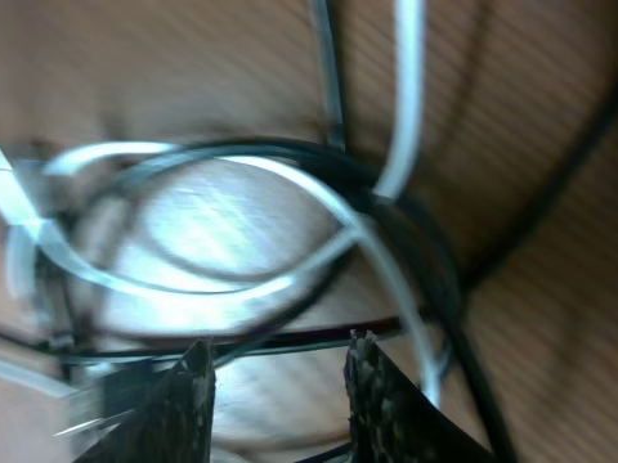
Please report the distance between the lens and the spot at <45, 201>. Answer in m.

Around 0.141 meters.

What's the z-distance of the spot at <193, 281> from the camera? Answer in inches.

Around 5.4 inches.

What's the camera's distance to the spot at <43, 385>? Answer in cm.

Around 15.7 centimeters.

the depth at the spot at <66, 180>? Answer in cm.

Around 13.8 centimeters.

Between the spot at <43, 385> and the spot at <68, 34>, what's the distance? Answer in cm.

Around 13.2 centimeters.

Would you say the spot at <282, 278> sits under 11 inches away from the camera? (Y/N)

Y.

